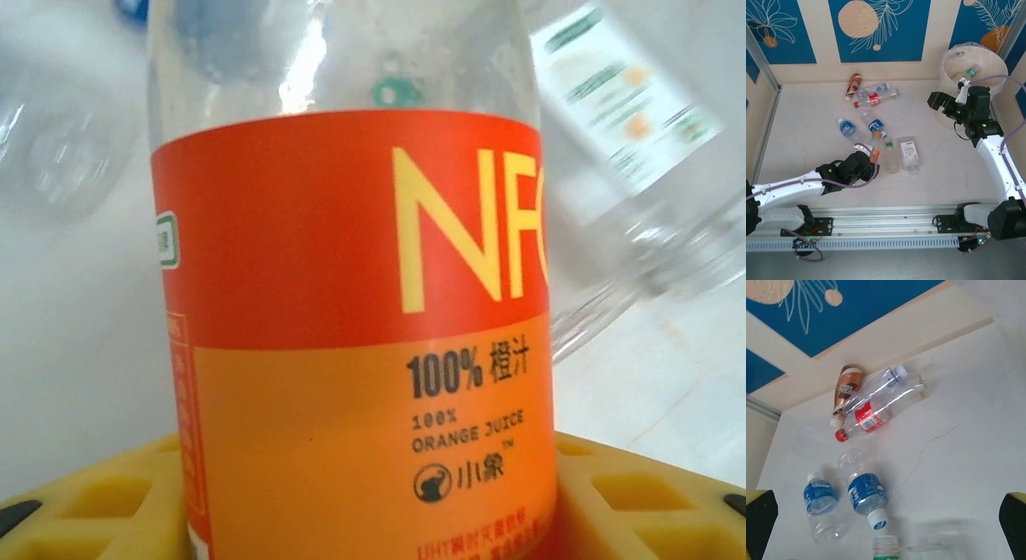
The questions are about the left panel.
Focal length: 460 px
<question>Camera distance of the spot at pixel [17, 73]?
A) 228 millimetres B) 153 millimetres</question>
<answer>A)</answer>
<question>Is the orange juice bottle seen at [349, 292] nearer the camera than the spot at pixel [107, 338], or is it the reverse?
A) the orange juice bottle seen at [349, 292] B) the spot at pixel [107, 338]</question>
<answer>A)</answer>
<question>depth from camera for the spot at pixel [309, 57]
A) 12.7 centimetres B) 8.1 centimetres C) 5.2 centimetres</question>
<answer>C)</answer>
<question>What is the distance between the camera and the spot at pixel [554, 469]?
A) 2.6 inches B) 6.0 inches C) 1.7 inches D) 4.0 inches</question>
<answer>A)</answer>
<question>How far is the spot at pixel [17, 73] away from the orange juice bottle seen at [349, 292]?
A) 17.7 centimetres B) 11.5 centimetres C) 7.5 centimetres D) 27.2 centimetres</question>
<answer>D)</answer>
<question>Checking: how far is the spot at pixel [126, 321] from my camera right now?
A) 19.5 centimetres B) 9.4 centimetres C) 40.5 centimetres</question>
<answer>A)</answer>
